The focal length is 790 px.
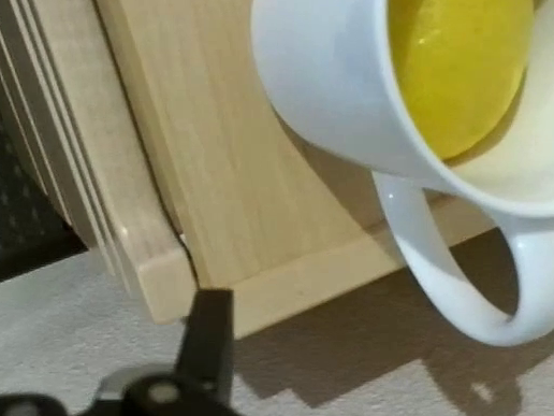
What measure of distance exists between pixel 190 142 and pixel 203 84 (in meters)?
0.019

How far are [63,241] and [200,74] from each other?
29.46 inches

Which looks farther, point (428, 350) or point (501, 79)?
point (428, 350)

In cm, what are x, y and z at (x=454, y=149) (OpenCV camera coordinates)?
(4.8, -1.6, 21.2)

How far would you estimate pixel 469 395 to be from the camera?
39.7 centimetres

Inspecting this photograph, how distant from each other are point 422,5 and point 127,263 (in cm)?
14.3

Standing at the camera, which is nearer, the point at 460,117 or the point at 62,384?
the point at 460,117

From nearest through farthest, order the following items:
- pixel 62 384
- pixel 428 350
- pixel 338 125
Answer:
pixel 338 125
pixel 428 350
pixel 62 384

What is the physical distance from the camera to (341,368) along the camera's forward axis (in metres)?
0.463

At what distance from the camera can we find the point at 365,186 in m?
0.269

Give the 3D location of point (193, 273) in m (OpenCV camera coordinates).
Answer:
(-0.028, 0.023, 0.270)

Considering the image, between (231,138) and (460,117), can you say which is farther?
(231,138)

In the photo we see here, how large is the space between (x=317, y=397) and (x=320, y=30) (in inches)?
11.42

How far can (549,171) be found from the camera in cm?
20.1

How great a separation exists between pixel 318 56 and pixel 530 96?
69mm

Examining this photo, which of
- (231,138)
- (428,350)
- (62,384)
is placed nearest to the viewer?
(231,138)

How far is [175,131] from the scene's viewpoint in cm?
25.0

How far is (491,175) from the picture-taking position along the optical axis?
0.682 feet

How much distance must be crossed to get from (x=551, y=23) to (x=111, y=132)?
0.142 m

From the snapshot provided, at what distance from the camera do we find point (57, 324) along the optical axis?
0.690 metres

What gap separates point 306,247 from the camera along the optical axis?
0.881 ft

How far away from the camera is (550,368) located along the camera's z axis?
398mm

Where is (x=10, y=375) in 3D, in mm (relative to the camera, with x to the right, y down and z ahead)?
(-204, 129, 610)
